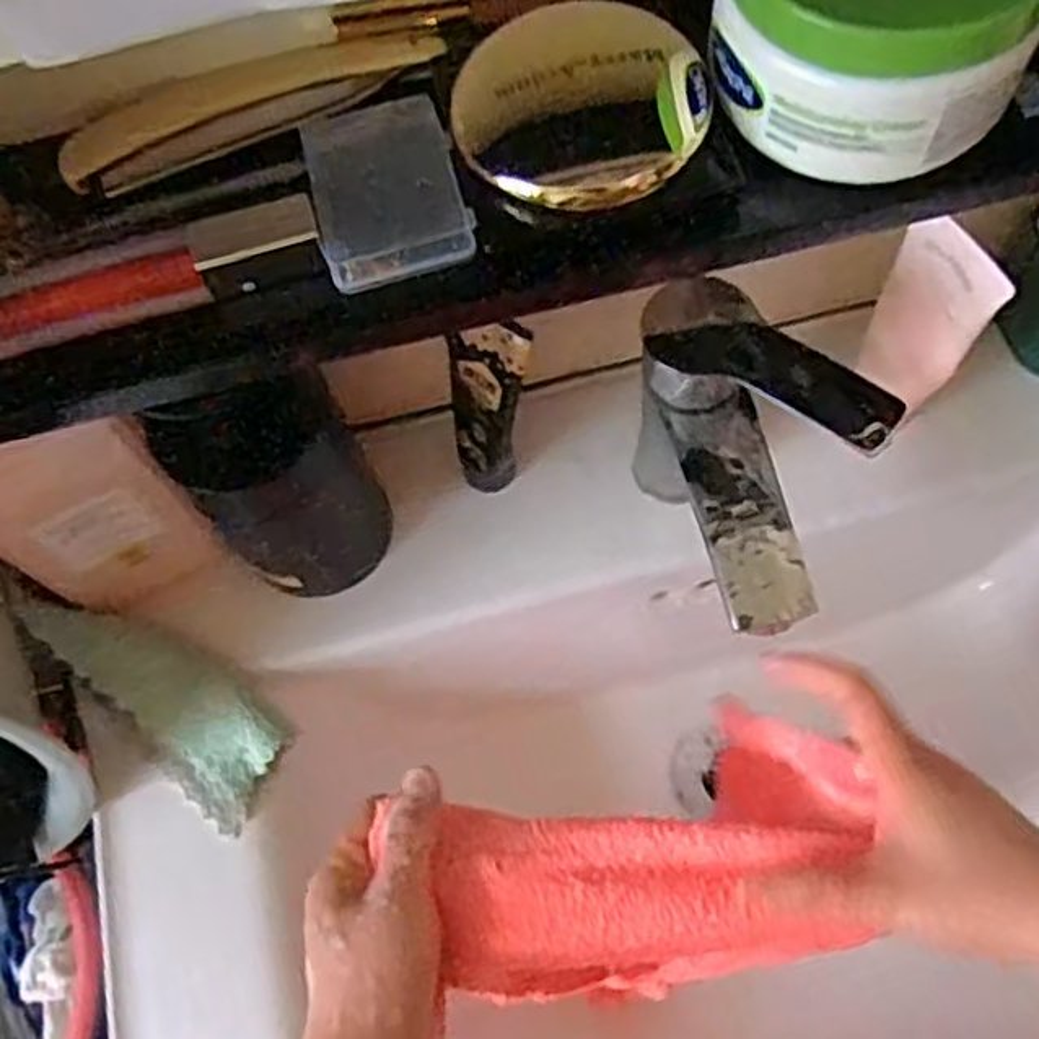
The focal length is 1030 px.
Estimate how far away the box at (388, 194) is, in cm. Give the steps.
Edge pixels: (362, 108), (410, 278)
Physical span ~ 5.5 cm
Apparent span = sqrt((410 - 362)**2 + (278 - 108)**2) = 177 px
Depth = focal length * physical span / apparent span = 1030 * 5.5 / 177 = 32.0 cm
